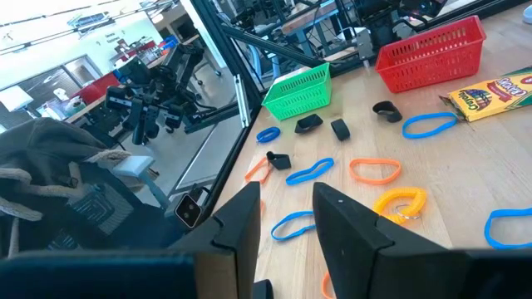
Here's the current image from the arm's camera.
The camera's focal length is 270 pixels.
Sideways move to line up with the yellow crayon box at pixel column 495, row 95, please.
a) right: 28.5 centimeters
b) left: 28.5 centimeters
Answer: a
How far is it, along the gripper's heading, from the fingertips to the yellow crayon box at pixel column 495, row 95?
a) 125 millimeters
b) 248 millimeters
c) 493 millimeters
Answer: b
